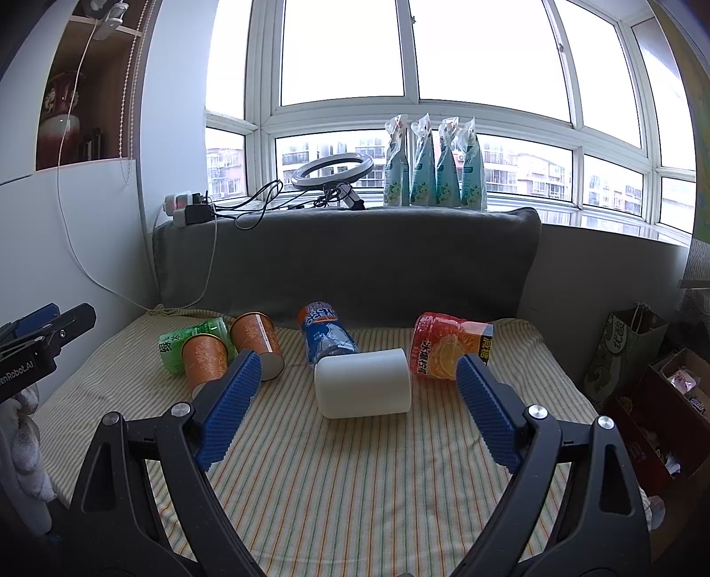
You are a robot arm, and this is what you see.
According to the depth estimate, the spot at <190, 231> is 51.6cm from the camera.
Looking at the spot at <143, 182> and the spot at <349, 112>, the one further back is the spot at <349, 112>.
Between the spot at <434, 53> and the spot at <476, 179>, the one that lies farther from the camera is the spot at <434, 53>.
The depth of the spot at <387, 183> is 61.9cm.
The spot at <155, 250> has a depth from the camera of 53.4cm.
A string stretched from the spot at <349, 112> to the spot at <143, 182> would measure 90.8cm.
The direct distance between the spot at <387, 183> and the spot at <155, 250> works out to 59.2cm.
